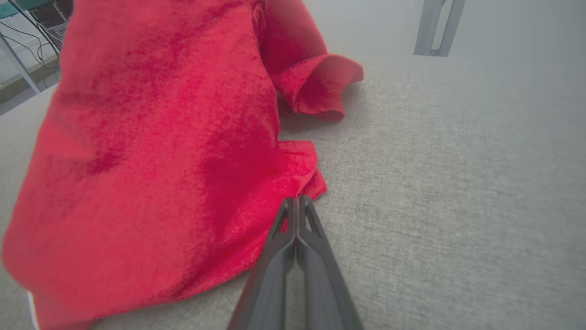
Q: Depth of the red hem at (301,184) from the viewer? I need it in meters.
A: About 0.113 meters
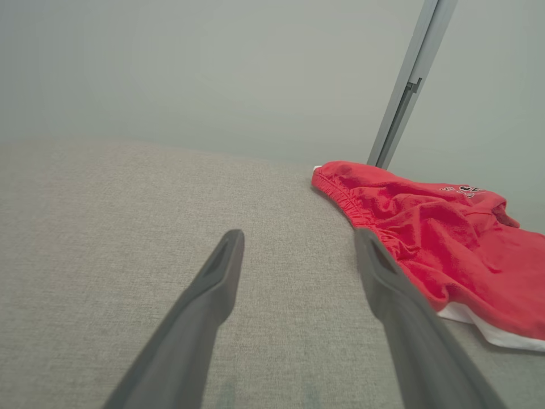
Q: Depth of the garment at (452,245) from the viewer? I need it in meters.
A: About 0.228 meters
